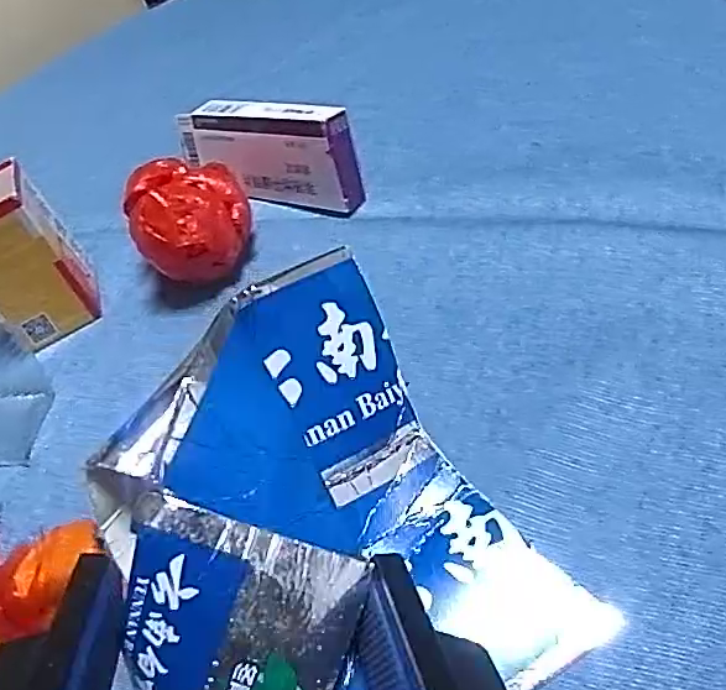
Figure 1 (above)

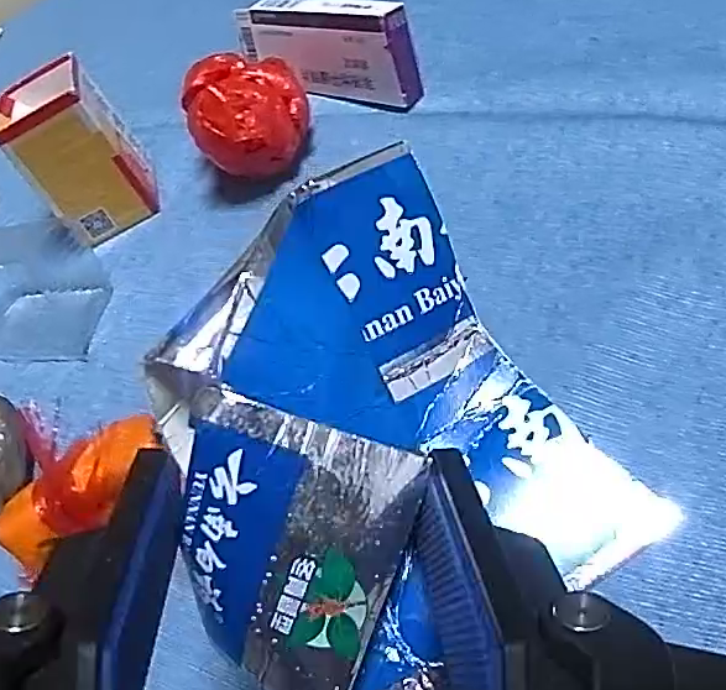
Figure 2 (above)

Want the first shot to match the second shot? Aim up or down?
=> down
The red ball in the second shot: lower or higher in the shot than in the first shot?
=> higher
